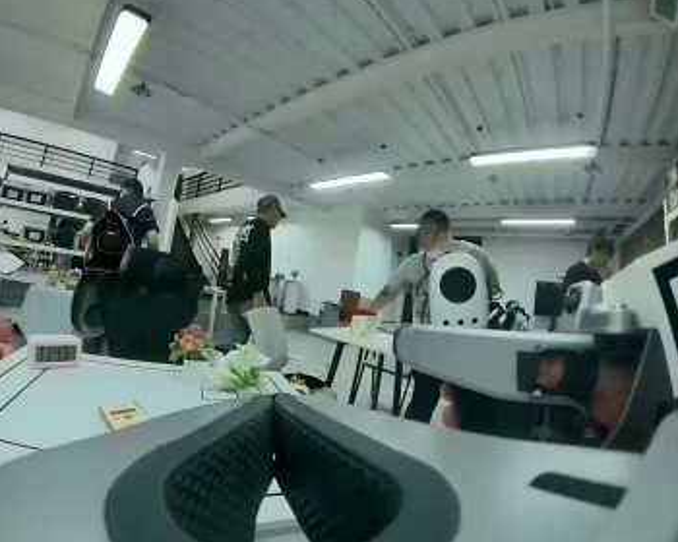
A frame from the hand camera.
Question: Tell me if the calculator at <121, 413> is farther away than the spot at <279, 4>.
Answer: no

Question: Depth of the spot at <188, 186> minus depth of the spot at <39, 177>?
Answer: Depth difference is 2.86 m.

Question: the spot at <388, 198> further from lens than the spot at <467, 155>
Answer: yes

